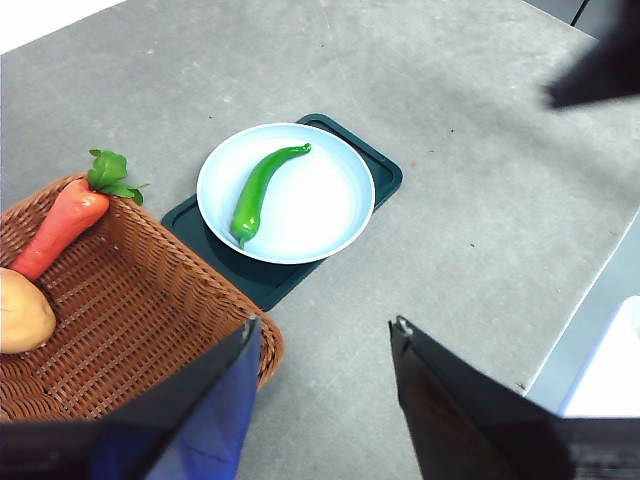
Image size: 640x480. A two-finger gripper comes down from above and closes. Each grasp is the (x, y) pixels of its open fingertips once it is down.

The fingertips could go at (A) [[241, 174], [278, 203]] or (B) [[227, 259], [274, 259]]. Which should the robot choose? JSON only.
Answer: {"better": "A", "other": "slips"}

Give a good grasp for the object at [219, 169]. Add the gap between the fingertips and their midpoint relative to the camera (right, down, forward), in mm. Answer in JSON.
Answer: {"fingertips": [[233, 194], [276, 195]], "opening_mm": 50, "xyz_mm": [-84, -53, 530]}

